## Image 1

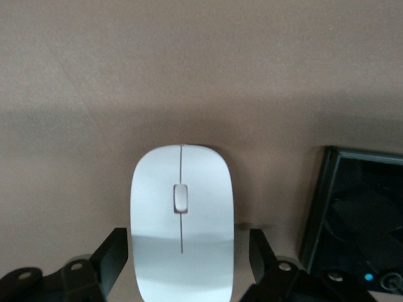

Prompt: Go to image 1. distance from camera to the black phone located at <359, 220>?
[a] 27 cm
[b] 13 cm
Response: b

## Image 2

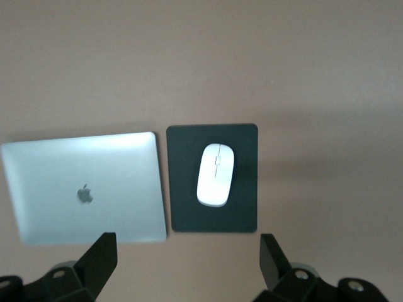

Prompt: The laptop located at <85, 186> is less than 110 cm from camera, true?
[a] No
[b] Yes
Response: b

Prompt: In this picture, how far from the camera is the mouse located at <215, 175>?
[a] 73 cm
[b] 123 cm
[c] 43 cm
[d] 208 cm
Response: c

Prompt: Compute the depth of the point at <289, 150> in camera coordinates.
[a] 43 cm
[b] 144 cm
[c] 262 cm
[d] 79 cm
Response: a

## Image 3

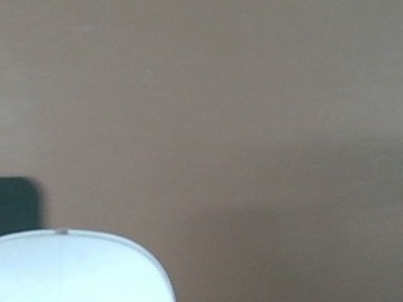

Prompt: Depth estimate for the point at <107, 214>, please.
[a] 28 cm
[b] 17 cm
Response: a

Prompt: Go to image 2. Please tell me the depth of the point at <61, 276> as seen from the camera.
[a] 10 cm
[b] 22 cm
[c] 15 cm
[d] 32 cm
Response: a

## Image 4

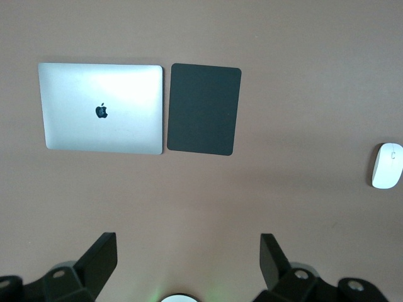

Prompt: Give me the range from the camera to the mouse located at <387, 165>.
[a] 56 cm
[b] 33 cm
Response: a

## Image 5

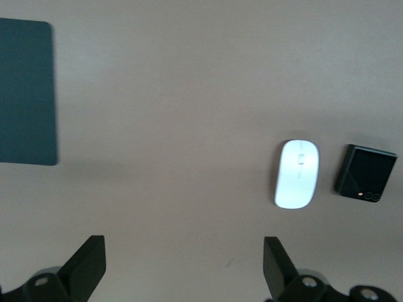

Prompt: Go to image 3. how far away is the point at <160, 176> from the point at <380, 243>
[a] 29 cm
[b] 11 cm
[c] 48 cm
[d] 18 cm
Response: b

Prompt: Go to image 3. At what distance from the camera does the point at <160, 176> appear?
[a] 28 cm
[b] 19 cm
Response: a

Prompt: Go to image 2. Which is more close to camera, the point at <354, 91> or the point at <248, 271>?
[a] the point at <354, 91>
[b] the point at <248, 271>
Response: a

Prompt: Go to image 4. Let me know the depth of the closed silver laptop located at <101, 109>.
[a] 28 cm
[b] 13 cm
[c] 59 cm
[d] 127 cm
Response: c

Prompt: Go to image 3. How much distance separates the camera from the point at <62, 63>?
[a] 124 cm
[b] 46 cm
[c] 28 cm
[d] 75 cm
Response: c

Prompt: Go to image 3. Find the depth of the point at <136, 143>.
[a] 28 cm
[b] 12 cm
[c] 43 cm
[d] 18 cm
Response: a

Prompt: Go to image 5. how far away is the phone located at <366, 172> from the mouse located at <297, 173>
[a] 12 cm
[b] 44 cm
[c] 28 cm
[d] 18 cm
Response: a

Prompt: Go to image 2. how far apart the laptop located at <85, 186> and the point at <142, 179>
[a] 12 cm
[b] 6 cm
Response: a

